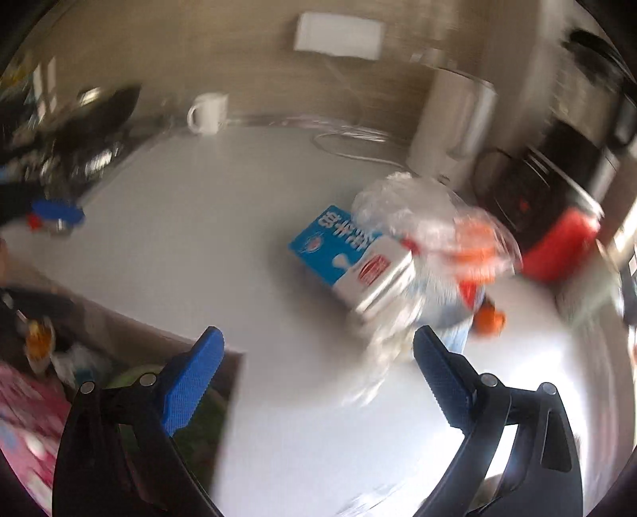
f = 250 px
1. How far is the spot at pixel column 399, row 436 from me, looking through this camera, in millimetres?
Depth: 163 millimetres.
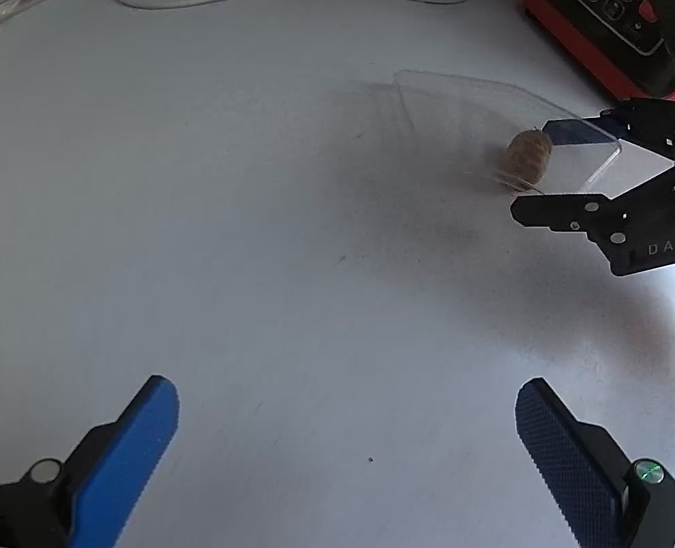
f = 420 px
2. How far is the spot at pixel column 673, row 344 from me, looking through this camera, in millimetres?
Depth: 206 millimetres.
